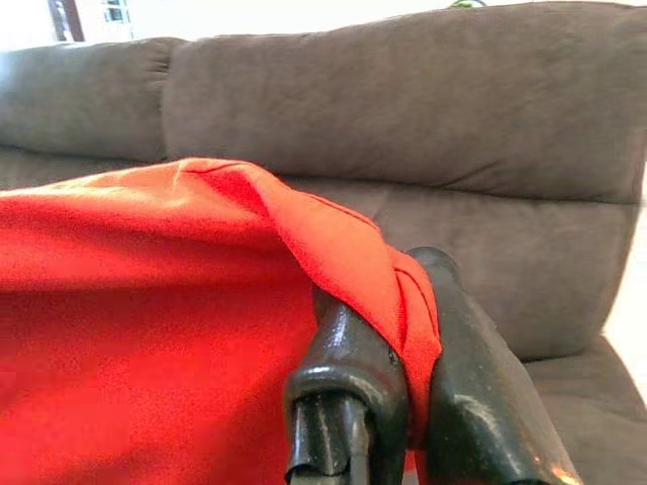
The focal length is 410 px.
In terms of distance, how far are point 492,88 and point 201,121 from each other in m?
0.416

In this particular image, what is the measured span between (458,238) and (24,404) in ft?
1.507

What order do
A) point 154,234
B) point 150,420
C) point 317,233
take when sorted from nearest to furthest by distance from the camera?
point 317,233, point 154,234, point 150,420

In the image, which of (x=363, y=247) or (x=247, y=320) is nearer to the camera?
(x=363, y=247)

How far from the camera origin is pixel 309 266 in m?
0.066

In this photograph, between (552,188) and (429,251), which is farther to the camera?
(552,188)

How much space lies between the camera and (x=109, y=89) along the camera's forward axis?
2.363 feet

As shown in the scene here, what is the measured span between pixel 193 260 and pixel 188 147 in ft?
2.043

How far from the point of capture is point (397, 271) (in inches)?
2.73

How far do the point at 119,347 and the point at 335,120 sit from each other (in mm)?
453

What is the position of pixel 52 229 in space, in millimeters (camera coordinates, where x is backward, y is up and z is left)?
(-102, 2, 67)

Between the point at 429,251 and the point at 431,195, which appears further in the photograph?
the point at 431,195

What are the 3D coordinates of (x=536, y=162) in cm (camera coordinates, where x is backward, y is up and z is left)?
(-45.8, 8.5, -24.1)

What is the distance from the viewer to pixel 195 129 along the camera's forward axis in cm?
64.5

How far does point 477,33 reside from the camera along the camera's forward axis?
46.1 cm

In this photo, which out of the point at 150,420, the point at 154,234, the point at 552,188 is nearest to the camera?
the point at 154,234

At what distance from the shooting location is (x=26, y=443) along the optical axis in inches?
5.09

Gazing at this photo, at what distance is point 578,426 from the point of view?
0.417m

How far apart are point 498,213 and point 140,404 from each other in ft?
1.524

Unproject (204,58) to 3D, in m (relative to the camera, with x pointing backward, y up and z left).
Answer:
(-0.629, 0.277, 0.180)

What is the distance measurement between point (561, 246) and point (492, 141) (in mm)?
146

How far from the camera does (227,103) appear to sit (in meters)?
0.598

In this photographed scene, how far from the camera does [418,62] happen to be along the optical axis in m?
0.479
